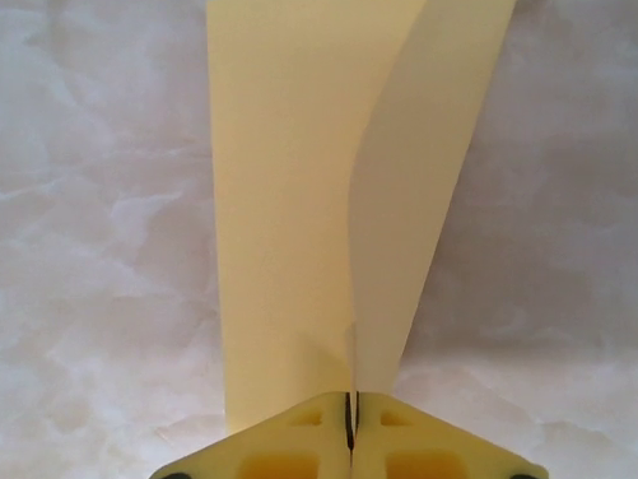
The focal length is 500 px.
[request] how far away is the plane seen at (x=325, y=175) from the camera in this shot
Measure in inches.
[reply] 5.5
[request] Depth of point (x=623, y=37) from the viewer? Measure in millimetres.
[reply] 128
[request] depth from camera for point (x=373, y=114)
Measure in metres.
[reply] 0.137
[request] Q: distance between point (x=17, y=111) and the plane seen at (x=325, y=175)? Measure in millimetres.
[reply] 94
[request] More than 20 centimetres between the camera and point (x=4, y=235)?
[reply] No
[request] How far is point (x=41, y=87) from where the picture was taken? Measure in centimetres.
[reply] 15.0
